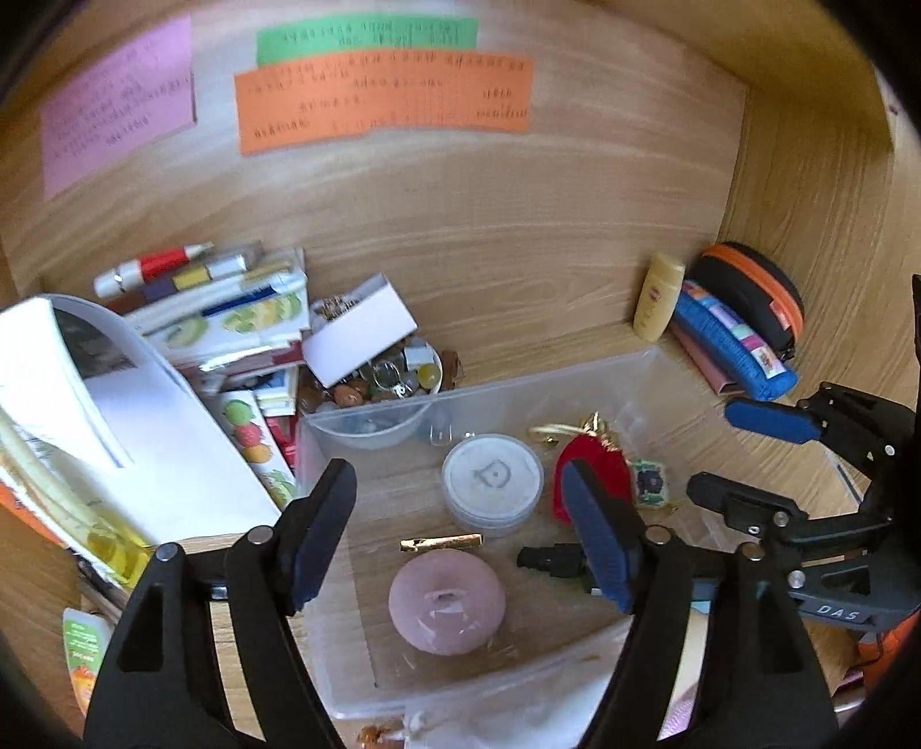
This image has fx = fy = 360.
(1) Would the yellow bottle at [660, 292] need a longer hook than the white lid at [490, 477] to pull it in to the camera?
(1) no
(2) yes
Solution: (2)
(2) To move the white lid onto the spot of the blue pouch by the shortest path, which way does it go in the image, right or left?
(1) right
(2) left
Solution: (1)
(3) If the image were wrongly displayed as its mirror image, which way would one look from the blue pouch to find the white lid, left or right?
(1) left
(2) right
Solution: (2)
